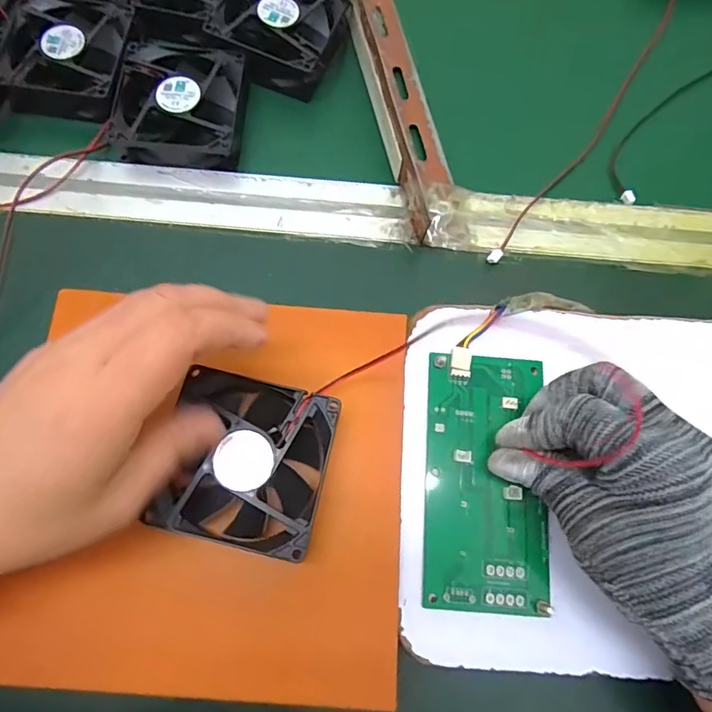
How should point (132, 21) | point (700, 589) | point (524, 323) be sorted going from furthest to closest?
point (132, 21), point (524, 323), point (700, 589)

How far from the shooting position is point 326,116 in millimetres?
386

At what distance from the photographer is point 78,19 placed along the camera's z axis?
0.353 metres

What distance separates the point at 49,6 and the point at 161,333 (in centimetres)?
32.7

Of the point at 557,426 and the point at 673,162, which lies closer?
the point at 557,426

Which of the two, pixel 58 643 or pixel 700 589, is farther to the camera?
pixel 58 643

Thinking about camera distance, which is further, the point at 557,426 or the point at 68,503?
the point at 557,426

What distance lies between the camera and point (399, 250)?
0.337 metres

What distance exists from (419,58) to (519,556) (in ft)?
1.576

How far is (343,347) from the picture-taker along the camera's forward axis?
0.966 ft

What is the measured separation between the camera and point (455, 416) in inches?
11.31

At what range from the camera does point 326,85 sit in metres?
0.381

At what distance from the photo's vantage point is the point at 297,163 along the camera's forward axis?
38.4cm

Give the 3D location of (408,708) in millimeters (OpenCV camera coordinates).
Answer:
(28, 190, 272)

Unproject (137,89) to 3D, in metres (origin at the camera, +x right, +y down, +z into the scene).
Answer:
(-0.146, -0.177, 0.337)

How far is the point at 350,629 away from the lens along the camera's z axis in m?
0.248

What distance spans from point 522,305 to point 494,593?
15.9cm

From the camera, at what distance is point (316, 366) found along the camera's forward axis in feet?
0.960

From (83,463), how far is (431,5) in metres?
0.521

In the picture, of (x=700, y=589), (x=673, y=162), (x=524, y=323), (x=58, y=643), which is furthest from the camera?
(x=673, y=162)

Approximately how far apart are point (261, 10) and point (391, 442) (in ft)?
1.003

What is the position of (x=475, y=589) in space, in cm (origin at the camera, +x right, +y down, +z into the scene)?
(6.1, 12.0, 26.2)

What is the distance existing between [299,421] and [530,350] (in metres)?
0.143
